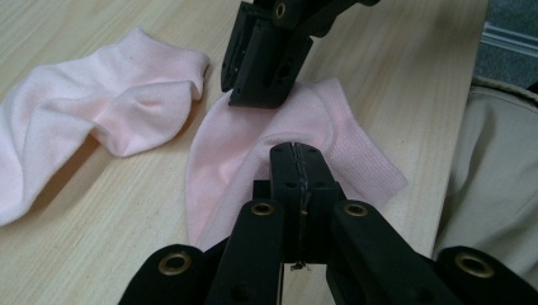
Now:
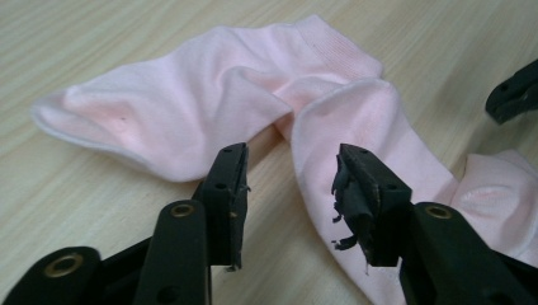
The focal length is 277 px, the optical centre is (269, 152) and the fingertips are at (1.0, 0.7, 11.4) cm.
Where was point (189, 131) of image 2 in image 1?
[12, 175]
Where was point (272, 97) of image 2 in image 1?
[73, 118]
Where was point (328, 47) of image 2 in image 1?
[144, 55]
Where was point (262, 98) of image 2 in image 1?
[62, 123]
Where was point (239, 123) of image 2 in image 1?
[42, 154]
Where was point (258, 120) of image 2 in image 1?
[66, 144]
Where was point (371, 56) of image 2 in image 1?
[189, 50]
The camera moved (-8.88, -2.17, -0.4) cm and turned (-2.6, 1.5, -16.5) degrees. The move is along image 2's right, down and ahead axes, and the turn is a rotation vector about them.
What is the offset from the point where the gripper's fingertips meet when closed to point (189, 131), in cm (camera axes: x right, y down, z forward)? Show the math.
In image 1: (12, 175)
Lens distortion: small
With the camera's turn undone = (12, 175) rotated by (2.6, -1.5, 16.5) degrees = (3, 86)
Disparity in x = 3 - 189 = -186 px
Pixels from centre = 3 - 269 = -266 px
Depth = (focal length * move right - pixels from centre * move ahead) / disparity = (277 * (-8.88) - (-266) * (-0.4)) / (-186) = (-2459.76 - 106.4) / (-186) = -2566.16 / (-186) = 13.8 cm
Right of the camera = (x - centre x) * depth / focal length = (189 - 269) * 13.8 / 277 = -4.0 cm
Down from the camera = (y - centre y) * depth / focal length = (131 - 152) * 13.8 / 277 = -1.0 cm
From the fingertips = (right, down, depth) - fingertips = (-4.0, -1.0, 13.8) - (1.0, 0.7, 11.4) = (-5.0, -1.7, 2.4) cm
Would closing now pinch that exact spot? no
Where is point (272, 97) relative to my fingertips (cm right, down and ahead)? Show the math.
In image 1: (73, 118)
Lens distortion: small
With the camera's turn undone = (73, 118) rotated by (2.6, -1.5, 16.5) degrees = (80, 47)
Disparity in x = 80 - 272 = -192 px
Pixels from centre = 80 - 269 = -189 px
Depth = (focal length * move right - pixels from centre * move ahead) / disparity = (277 * (-8.88) - (-189) * (-0.4)) / (-192) = (-2459.76 - 75.6) / (-192) = -2535.36 / (-192) = 13.2 cm
Right of the camera = (x - centre x) * depth / focal length = (272 - 269) * 13.2 / 277 = 0.1 cm
Down from the camera = (y - centre y) * depth / focal length = (97 - 152) * 13.2 / 277 = -2.6 cm
From the fingertips = (right, down, depth) - fingertips = (0.1, -2.6, 13.2) - (1.0, 0.7, 11.4) = (-0.9, -3.3, 1.8) cm
Would closing now pinch that exact spot? no
